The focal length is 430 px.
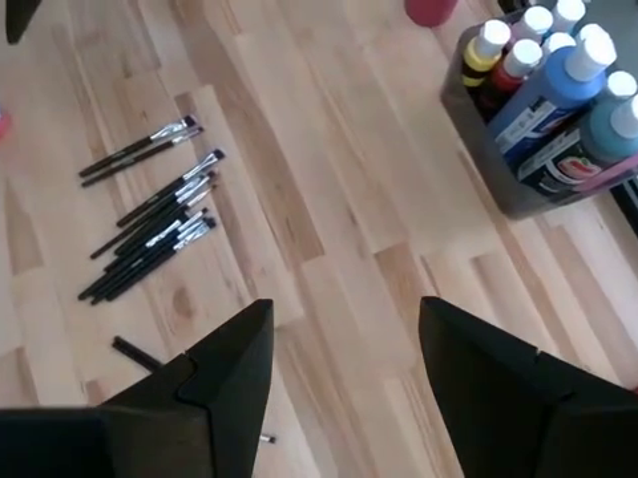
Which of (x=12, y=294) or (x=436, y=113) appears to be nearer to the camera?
(x=12, y=294)

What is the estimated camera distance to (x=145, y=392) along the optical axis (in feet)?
0.196

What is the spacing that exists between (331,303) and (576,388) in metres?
0.379

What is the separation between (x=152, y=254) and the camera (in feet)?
1.427

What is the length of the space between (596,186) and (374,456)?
0.332 m

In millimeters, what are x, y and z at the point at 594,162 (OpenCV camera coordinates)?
(228, -63, 356)

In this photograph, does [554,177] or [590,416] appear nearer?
[590,416]

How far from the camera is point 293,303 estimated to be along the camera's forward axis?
1.429 ft

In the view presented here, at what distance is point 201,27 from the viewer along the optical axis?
0.504m

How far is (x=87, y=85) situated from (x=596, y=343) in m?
0.616

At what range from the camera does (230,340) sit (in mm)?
79

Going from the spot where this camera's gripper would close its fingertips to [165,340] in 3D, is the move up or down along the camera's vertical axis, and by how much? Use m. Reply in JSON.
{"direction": "down", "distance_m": 0.081}

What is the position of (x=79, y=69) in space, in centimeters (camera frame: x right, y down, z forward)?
(-27.4, -19.4, 48.5)

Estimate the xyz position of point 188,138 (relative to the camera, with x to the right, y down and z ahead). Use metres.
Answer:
(-0.144, -0.110, 0.470)

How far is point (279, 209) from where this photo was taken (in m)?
0.458

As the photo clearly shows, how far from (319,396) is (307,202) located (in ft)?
0.648

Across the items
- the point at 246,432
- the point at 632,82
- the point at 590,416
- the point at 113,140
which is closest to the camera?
the point at 590,416

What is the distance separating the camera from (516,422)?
6.5cm

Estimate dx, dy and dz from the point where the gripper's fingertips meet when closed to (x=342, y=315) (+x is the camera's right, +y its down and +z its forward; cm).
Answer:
(1.4, 5.8, 32.6)

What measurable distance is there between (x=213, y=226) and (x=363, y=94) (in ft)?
0.742

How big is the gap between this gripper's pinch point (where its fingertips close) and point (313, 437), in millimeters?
343

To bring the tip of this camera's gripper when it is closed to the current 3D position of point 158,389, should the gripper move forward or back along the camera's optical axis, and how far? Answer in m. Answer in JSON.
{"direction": "back", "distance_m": 0.049}

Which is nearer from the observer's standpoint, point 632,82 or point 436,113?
point 632,82

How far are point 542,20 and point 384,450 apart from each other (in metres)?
0.433

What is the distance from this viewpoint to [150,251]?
43.5 cm

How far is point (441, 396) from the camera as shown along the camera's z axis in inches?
3.57

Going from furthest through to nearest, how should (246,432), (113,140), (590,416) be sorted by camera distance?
(113,140) → (246,432) → (590,416)
